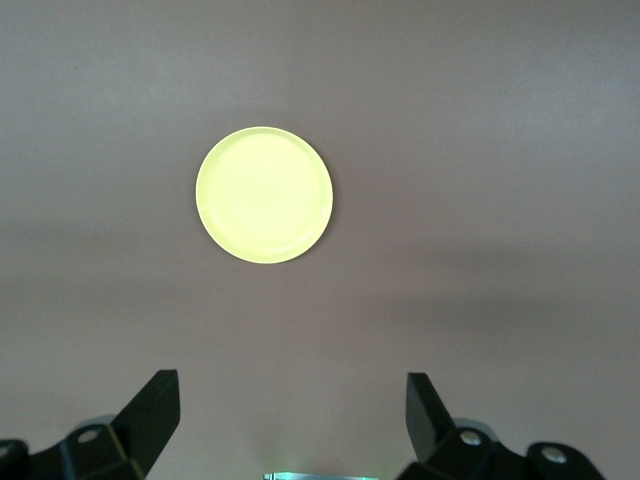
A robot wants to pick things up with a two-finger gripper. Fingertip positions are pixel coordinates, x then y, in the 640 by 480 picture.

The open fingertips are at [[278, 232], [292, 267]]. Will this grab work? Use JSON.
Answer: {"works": true}

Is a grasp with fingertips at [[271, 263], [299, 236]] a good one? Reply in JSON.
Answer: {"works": false, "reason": "too_narrow"}

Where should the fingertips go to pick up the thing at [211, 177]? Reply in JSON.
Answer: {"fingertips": [[268, 227], [272, 275]]}

